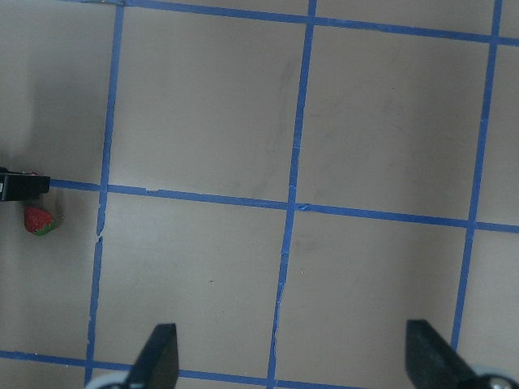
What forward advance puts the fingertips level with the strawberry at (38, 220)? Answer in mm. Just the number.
298

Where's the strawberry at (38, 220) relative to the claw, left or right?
left

